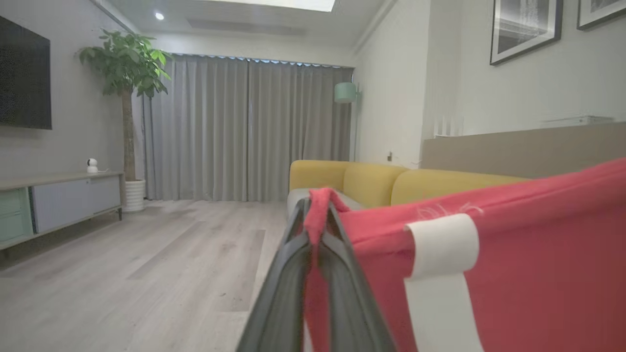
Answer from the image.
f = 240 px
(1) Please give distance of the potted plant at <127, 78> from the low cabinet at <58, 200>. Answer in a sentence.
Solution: In the real scene, the potted plant at <127, 78> and the low cabinet at <58, 200> are separated by 154 cm, point to point.
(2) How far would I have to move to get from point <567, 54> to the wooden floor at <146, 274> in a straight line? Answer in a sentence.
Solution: The distance separating point <567, 54> and the wooden floor at <146, 274> is roughly 249 cm.
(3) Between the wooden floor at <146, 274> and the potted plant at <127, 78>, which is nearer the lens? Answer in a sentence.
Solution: In the comparison between the potted plant at <127, 78> and the wooden floor at <146, 274>, the closer to the camera is the wooden floor.
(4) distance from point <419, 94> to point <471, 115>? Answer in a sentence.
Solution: The estimated distance from point <471, 115> to point <419, 94> is 40 cm.
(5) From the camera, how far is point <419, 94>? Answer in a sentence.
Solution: The camera depth at point <419, 94> is 187 cm.
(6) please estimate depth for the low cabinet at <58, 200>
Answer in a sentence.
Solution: From the lens, the low cabinet at <58, 200> is about 162 cm away.
